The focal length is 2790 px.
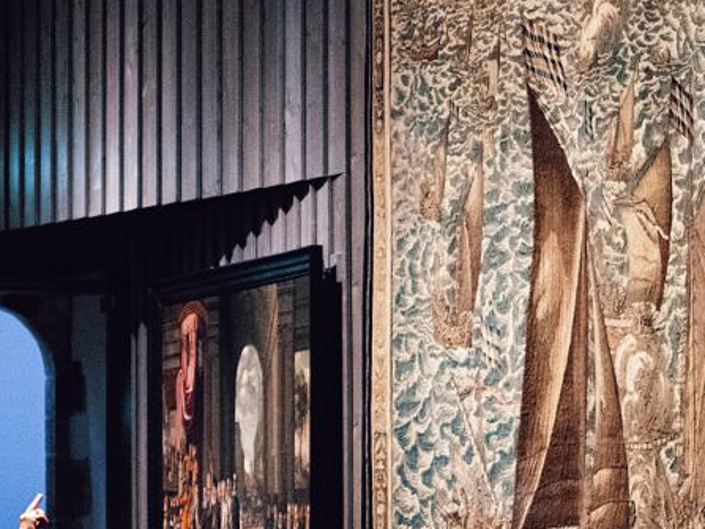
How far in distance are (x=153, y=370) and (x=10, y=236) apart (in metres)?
1.13

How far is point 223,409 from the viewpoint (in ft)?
35.3

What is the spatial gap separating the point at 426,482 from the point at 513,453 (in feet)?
1.52

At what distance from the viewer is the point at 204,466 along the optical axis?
35.9 ft

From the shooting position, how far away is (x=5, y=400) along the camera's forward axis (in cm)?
1228

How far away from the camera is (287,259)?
10250 millimetres

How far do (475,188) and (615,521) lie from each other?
1282mm

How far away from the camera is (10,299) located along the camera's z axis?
1230 cm

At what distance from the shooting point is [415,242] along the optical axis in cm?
962

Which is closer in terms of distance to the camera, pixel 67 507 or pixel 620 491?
pixel 620 491

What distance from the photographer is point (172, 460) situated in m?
11.2

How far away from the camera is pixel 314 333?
10025 millimetres

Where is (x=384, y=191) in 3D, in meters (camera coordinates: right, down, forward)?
(0.11, -0.25, 9.74)

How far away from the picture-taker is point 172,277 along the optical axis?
37.2 ft

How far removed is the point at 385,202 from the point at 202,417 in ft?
5.34

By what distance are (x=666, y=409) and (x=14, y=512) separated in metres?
4.47

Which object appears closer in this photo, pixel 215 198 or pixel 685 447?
pixel 685 447

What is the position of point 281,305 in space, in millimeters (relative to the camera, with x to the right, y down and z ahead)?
(-262, 151, 10311)

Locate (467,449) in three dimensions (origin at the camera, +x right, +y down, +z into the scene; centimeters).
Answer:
(38, 62, 933)

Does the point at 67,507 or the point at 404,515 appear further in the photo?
the point at 67,507

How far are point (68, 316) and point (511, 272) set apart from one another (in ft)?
11.6
